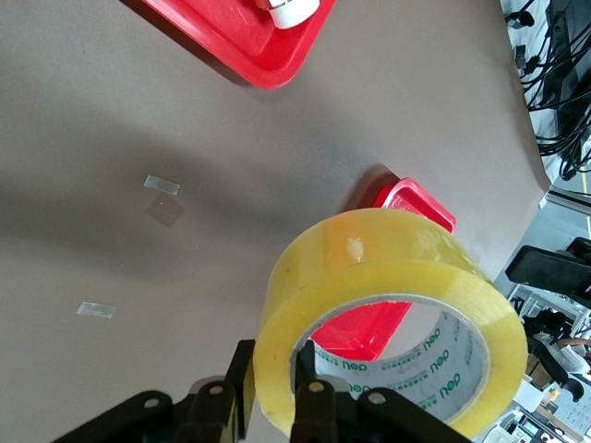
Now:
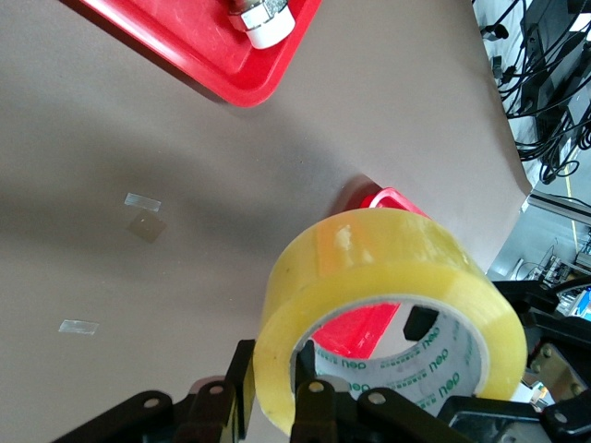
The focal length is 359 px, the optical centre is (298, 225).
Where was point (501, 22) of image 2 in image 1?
[527, 9]
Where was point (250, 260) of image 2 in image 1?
[267, 248]
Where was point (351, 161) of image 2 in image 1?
[370, 150]
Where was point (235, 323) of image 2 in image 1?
[250, 312]
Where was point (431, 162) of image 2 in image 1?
[450, 154]
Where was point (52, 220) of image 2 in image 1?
[72, 200]
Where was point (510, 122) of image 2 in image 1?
[531, 115]
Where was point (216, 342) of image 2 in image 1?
[231, 331]
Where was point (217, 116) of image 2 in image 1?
[238, 99]
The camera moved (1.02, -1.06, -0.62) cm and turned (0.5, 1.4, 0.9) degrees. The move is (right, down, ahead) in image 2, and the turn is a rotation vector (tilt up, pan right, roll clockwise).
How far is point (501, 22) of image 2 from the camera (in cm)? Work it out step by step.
In image 1: (527, 9)
Lens distortion: small
With the camera's turn undone = (527, 9) rotated by (-0.5, -1.4, -0.9) degrees = (510, 13)
Disparity in x = 510 - 501 = 9 px, too small to triangulate
Estimated depth ≈ 56.9 cm
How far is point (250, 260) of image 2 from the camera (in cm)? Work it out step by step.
In image 1: (267, 248)
Lens distortion: small
With the camera's turn undone = (267, 248) rotated by (-0.5, -1.4, -0.9) degrees = (259, 252)
Disparity in x = 259 - 250 = 9 px, too small to triangulate
Estimated depth ≈ 43.3 cm
